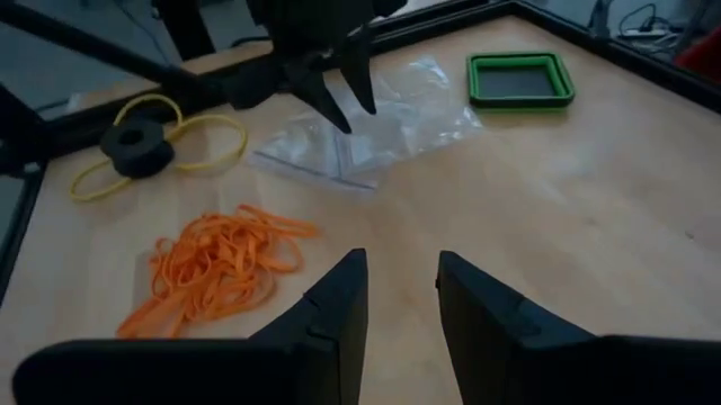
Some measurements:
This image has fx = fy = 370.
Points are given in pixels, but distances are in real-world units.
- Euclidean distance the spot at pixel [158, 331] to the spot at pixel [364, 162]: 0.245 m.
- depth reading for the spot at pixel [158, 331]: 0.289 m.
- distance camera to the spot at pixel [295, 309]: 0.069 m.
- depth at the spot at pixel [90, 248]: 0.361 m.
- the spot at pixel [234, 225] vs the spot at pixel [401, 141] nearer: The spot at pixel [234, 225].
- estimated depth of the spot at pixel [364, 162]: 0.397 m.
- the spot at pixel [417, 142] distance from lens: 0.409 m.
